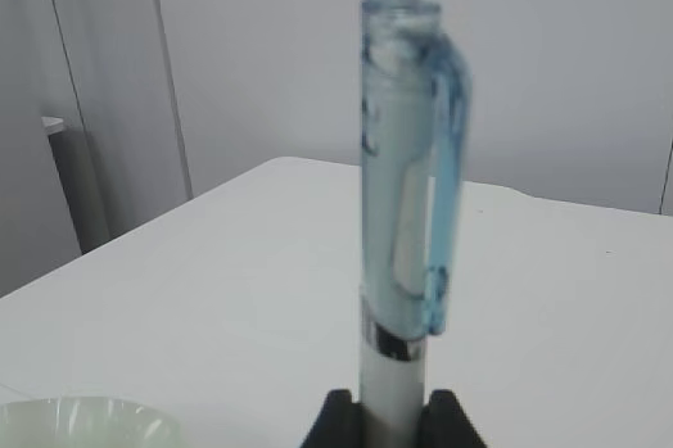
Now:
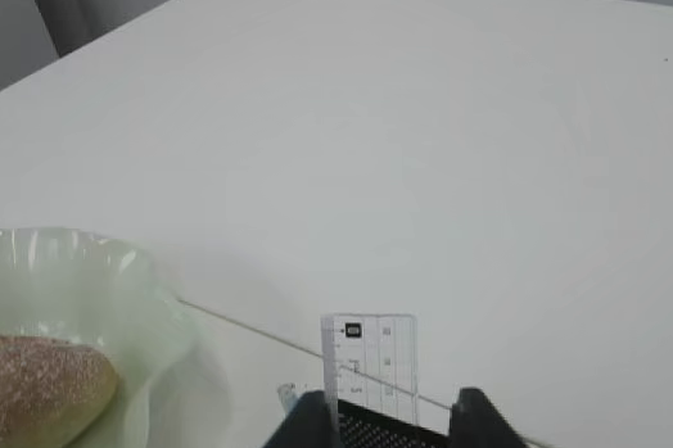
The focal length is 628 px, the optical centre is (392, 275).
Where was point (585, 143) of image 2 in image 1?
[545, 325]
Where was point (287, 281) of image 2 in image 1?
[288, 445]
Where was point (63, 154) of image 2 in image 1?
[94, 334]
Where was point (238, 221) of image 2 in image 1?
[246, 392]
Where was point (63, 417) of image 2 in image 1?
out of view
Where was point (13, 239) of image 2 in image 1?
[58, 406]
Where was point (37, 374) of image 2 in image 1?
out of view
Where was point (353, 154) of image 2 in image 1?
[348, 334]
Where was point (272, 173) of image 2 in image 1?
[277, 350]
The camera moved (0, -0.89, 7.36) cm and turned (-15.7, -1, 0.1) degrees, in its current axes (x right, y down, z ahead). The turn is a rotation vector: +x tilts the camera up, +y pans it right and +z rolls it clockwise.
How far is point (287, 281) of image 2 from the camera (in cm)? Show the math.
Same point in image 1: (288, 445)
Lens distortion: small
Corrected for the turn = (288, 445) rotated by (15.7, 1, -0.1) degrees = (303, 269)
Parallax in x = 303 - 287 = 16 px
Pixels from centre = 303 - 392 = -89 px
Depth = (focal length * move right - pixels from centre * move ahead) / parallax = (628 * 0 - (-89) * 7.36) / 16 = (0 - (-655.04)) / 16 = 655.04 / 16 = 40.9 cm
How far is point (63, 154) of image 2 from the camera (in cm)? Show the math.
Same point in image 1: (94, 334)
Lens distortion: small
Corrected for the turn = (94, 334) rotated by (15.7, 1, -0.1) degrees = (104, 161)
Parallax in x = 104 - 63 = 41 px
Pixels from centre = 104 - 392 = -288 px
Depth = (focal length * move right - pixels from centre * move ahead) / parallax = (628 * 0 - (-288) * 7.36) / 41 = (0 - (-2119.68)) / 41 = 2119.68 / 41 = 51.7 cm
